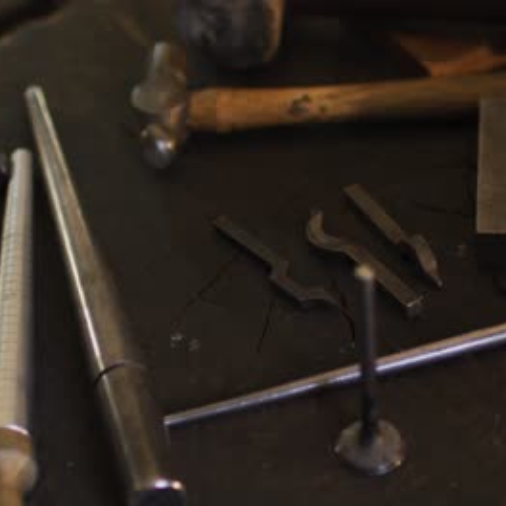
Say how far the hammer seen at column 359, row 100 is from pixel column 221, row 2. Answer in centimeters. 8 cm
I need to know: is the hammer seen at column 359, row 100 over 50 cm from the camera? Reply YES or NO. YES
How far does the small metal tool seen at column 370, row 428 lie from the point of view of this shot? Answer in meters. 0.68 m
